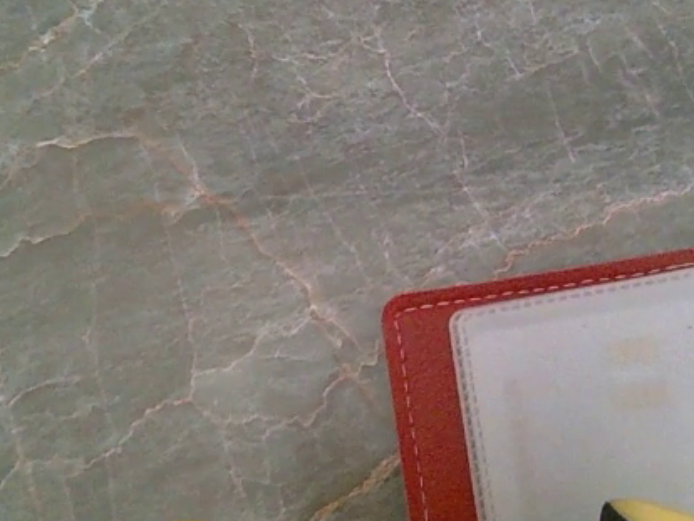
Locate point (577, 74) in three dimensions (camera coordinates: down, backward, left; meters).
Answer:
(-0.036, -0.128, -0.045)

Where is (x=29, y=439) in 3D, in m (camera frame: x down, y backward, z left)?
(0.039, -0.145, 0.068)

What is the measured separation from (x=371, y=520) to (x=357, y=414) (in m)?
0.02

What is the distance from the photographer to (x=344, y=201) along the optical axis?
0.14 meters

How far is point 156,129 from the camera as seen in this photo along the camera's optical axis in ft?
0.49

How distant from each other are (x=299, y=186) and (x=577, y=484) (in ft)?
0.26

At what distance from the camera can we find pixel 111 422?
0.461 ft

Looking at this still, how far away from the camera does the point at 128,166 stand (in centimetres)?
14.8

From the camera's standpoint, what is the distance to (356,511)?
126 millimetres

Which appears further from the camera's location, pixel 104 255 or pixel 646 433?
pixel 104 255

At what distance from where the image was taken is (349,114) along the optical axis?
13.8 cm

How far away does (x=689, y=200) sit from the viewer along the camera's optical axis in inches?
4.69

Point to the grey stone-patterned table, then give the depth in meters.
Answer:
(119, 141), 0.150 meters

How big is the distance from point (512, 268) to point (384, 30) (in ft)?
0.18

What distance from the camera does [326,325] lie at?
0.435ft

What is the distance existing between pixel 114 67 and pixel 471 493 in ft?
0.39

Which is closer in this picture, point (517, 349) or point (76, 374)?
point (517, 349)
